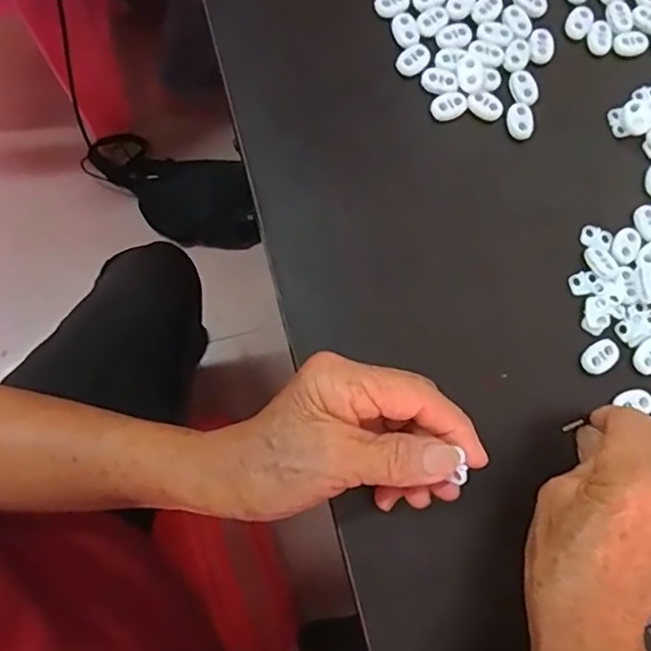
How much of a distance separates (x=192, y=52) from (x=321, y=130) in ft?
2.526

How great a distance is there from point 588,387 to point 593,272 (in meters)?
0.067

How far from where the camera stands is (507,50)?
1.226 ft

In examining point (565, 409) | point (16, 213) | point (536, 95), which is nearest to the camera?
point (565, 409)

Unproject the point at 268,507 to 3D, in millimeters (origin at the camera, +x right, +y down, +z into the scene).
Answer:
(-25, 79, 264)

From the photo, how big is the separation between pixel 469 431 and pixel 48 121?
1216mm

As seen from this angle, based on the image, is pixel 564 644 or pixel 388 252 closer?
pixel 564 644

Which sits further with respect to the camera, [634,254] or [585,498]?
[634,254]

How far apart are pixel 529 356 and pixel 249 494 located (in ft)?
0.582

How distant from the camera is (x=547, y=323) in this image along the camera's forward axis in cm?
34.8

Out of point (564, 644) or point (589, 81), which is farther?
point (589, 81)

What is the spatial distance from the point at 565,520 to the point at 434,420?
0.242 feet

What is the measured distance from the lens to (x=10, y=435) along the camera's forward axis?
0.987 ft

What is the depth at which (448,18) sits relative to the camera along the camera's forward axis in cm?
37.5

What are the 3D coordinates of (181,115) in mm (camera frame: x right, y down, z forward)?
(-269, -393, 1135)

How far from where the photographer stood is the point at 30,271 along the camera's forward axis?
1509 mm

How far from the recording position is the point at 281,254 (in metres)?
0.339

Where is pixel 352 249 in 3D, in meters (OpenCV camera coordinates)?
(0.016, -0.044, 0.351)

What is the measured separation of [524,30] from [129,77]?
85.0 cm

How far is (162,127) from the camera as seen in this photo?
1.153 metres

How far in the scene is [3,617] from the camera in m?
0.265

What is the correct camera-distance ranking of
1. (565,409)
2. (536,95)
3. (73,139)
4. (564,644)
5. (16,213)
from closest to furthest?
1. (564,644)
2. (565,409)
3. (536,95)
4. (73,139)
5. (16,213)

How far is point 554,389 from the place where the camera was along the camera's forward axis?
339 millimetres
